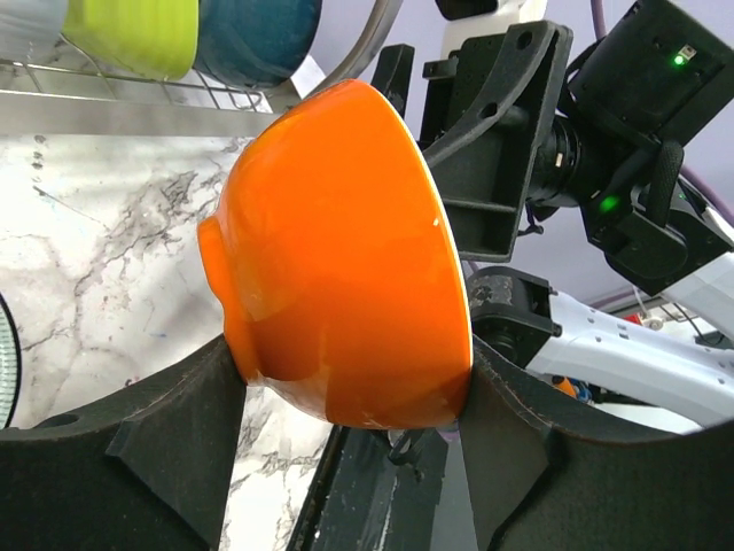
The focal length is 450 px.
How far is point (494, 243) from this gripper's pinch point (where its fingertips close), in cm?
9.2

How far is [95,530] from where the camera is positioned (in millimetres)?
66

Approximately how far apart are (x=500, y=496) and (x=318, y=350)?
5.3 centimetres

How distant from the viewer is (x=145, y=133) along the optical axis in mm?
276

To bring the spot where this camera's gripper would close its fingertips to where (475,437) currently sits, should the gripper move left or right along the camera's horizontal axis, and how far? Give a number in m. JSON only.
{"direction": "right", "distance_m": 0.033}

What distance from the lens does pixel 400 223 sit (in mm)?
103

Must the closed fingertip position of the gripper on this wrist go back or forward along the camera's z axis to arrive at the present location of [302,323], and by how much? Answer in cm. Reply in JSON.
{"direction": "back", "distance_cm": 3.6}

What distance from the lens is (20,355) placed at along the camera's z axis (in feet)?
0.705

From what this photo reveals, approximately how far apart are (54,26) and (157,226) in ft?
0.440

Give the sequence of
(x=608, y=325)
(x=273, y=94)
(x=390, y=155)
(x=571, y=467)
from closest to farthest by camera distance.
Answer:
(x=571, y=467), (x=390, y=155), (x=273, y=94), (x=608, y=325)

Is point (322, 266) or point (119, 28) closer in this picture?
point (322, 266)

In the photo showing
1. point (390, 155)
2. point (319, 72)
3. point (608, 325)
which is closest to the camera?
point (390, 155)

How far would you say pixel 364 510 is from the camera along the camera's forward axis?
34.6 centimetres

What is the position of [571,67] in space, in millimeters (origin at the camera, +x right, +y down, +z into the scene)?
(117, -124, 258)

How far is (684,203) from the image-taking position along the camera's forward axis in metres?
0.273

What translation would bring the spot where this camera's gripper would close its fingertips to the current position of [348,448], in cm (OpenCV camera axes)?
(-1.1, 11.4, 20.9)

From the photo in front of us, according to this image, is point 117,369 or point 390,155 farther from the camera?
point 117,369

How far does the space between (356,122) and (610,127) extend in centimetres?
19.5

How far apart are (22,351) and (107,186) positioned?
0.379ft

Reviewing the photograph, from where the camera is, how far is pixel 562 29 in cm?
18.0

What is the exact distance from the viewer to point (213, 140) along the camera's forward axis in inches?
14.68

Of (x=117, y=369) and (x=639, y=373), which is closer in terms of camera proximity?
(x=117, y=369)

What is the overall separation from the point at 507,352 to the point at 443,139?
229 millimetres

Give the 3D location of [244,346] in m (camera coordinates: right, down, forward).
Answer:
(-0.035, 0.018, 0.126)

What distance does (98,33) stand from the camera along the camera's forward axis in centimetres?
22.8

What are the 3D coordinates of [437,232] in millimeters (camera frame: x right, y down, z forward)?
(15, -11, 103)

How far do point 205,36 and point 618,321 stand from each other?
0.390 meters
